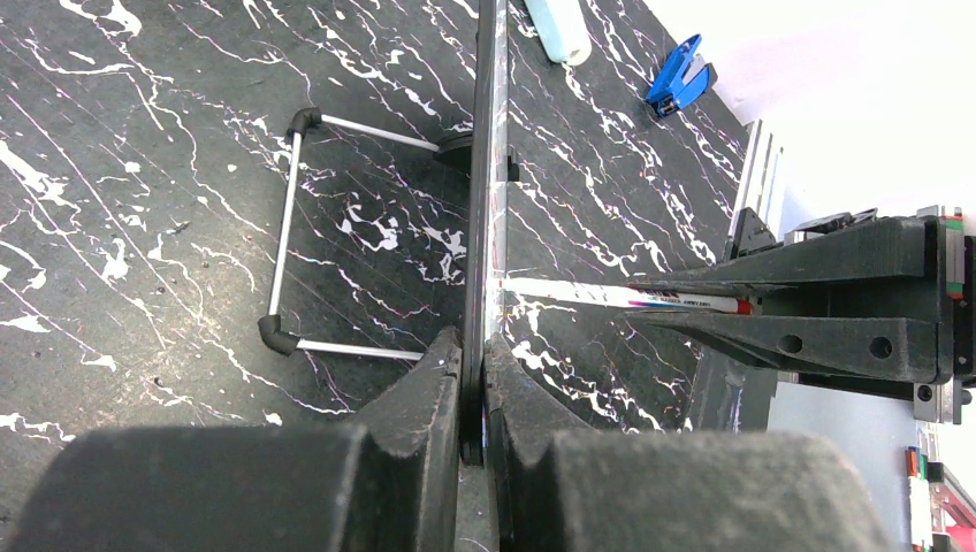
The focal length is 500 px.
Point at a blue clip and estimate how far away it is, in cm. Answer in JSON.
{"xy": [686, 79], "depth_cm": 59.2}
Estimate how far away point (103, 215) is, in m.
0.245
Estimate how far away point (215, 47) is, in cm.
30.1
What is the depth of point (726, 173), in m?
0.642
